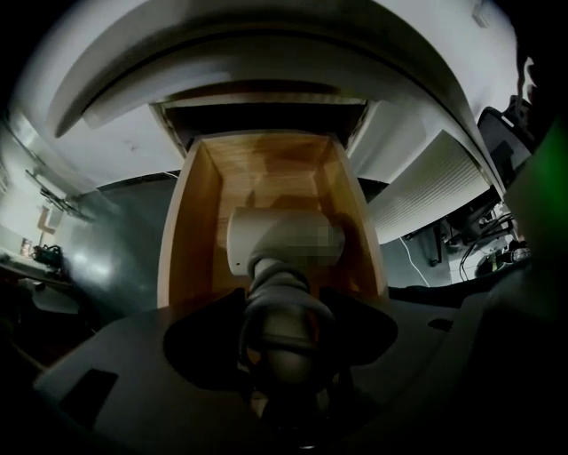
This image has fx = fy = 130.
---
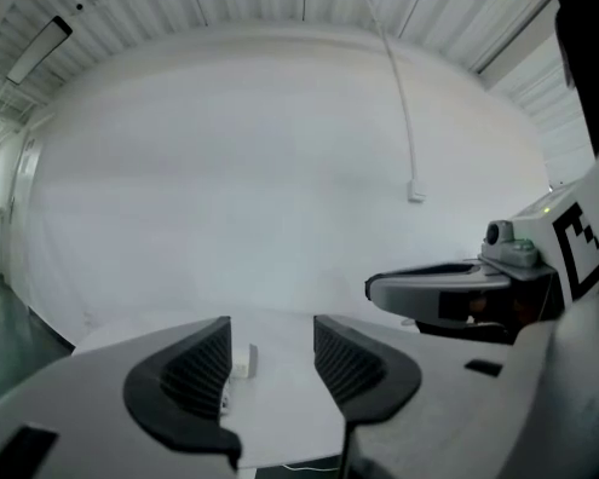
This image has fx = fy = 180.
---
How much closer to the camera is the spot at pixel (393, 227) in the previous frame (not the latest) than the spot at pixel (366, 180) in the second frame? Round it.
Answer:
20 centimetres.
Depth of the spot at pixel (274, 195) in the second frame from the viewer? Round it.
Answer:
80 centimetres.
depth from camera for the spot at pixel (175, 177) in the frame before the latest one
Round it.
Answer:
84 centimetres.
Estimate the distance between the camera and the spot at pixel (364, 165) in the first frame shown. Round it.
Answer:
82 centimetres.
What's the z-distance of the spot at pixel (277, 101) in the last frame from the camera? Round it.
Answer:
81 centimetres.
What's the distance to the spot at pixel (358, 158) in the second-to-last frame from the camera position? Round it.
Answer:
76 centimetres.
